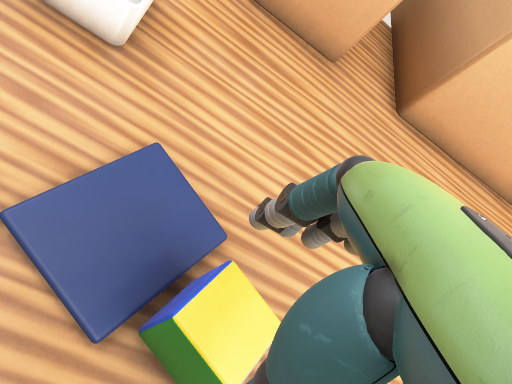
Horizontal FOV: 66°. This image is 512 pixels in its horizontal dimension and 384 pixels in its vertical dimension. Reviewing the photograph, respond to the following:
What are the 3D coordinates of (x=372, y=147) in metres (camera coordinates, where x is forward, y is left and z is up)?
(0.538, -0.159, 0.061)

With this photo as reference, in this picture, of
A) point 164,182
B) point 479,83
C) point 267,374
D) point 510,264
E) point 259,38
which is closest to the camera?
point 510,264

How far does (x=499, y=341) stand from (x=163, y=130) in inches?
12.26

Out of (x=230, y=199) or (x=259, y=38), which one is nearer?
(x=230, y=199)

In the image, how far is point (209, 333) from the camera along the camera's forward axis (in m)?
0.226

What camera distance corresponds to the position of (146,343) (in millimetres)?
255

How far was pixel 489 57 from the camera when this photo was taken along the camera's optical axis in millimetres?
523

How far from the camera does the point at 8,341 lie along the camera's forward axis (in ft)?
0.717

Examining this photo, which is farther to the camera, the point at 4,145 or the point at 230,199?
the point at 230,199

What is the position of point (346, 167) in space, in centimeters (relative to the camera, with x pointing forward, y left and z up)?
(14.1, -3.2, 0.9)

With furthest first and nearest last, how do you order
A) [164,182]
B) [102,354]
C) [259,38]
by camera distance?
[259,38] → [164,182] → [102,354]

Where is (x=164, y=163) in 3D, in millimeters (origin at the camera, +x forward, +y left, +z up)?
(319, 74, 23)

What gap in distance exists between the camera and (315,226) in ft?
0.734

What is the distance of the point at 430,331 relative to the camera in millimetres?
77

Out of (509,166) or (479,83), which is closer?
(479,83)

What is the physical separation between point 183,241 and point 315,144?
0.746ft

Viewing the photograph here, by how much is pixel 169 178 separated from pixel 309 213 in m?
0.176

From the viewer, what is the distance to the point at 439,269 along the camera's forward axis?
0.276 feet

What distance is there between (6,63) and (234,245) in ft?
0.720

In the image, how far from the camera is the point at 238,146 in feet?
1.275

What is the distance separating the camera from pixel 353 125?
1.752 ft

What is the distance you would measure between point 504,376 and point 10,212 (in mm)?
258

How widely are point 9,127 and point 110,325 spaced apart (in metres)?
0.150
